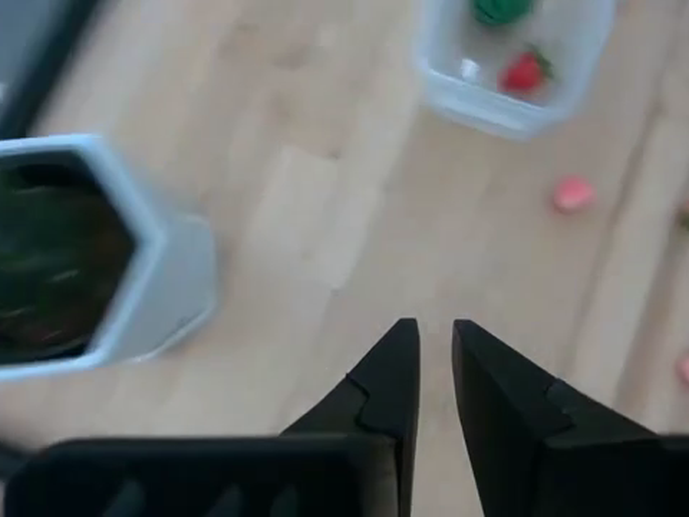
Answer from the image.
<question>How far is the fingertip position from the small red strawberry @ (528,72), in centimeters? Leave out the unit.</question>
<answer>33.9</answer>
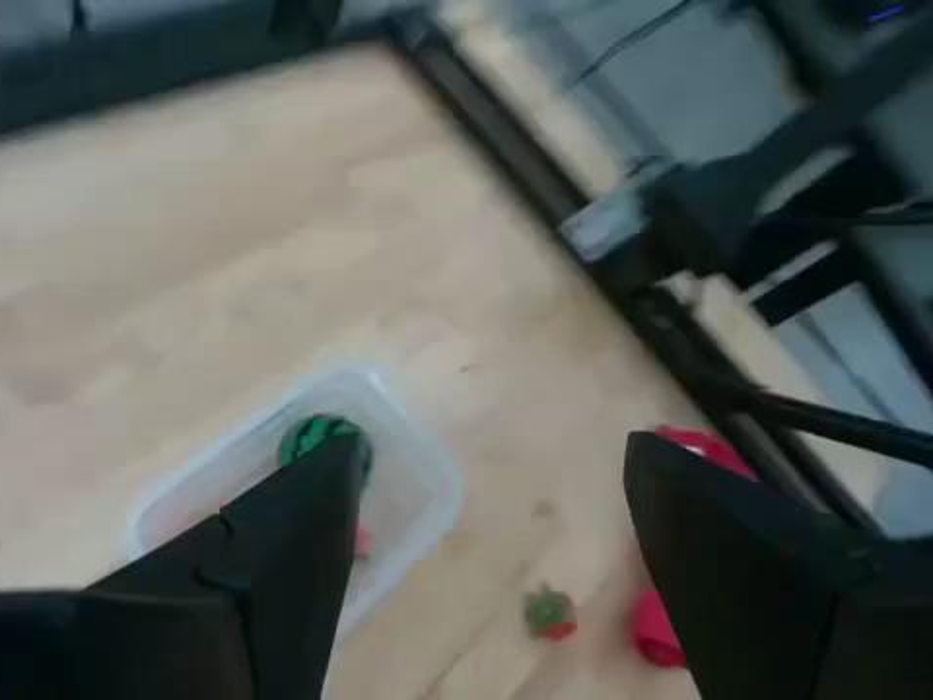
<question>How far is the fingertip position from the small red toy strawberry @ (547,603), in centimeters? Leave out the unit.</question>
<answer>38.7</answer>
